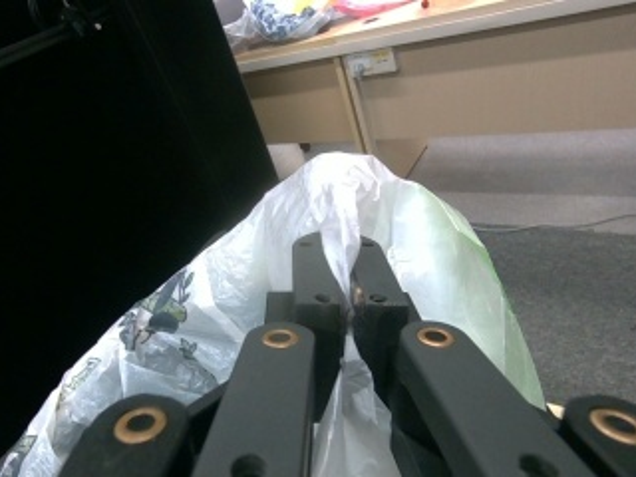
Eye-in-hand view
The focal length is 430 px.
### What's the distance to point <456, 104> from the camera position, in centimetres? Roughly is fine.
148cm.

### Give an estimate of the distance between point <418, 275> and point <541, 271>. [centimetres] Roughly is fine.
143cm.

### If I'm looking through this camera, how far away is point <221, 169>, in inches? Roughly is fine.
60in.

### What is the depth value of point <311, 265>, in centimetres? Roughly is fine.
10cm.

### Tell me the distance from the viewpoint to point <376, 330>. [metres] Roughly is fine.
0.08m.

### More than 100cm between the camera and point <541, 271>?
Yep.

